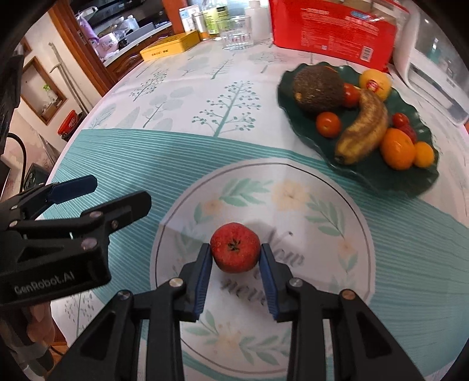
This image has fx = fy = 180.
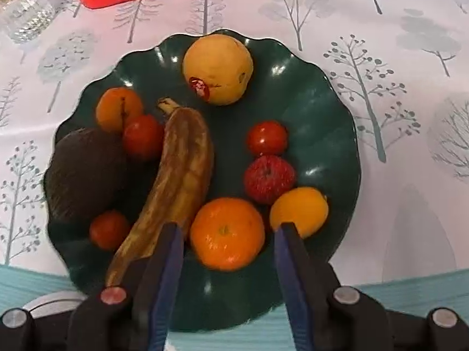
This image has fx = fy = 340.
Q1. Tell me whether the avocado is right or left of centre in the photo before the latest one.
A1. Right

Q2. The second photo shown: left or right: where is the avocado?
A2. Left

